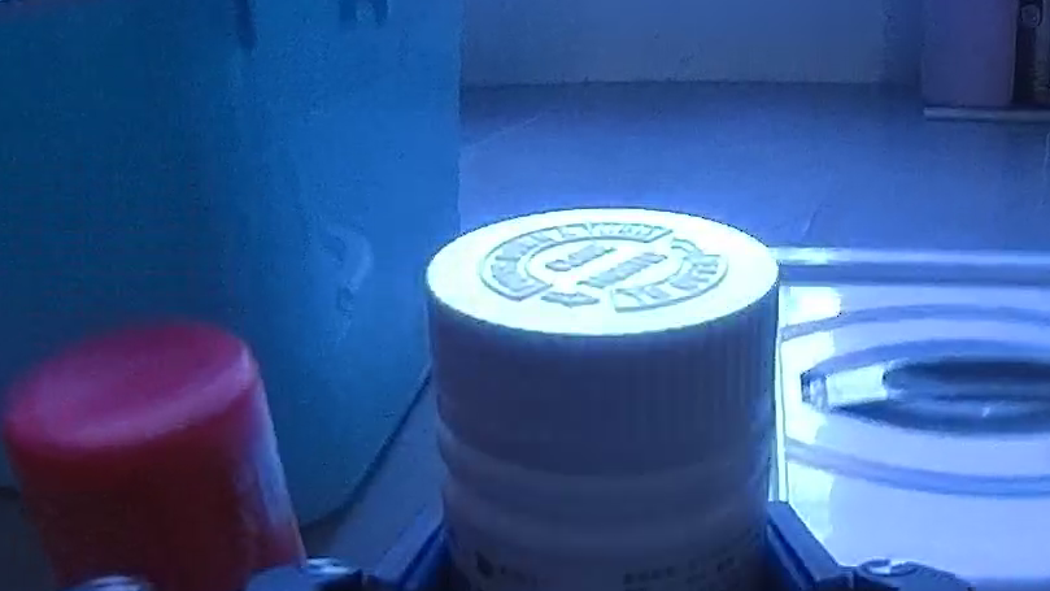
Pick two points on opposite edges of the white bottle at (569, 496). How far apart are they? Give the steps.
Real size ≈ 3.6 cm
Edges: (443, 493), (770, 501)
Size in the image = √((770 - 443)² + (501 - 493)²) = 327 px
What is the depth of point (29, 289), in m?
0.243
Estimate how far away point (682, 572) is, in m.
0.100
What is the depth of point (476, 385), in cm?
9.6
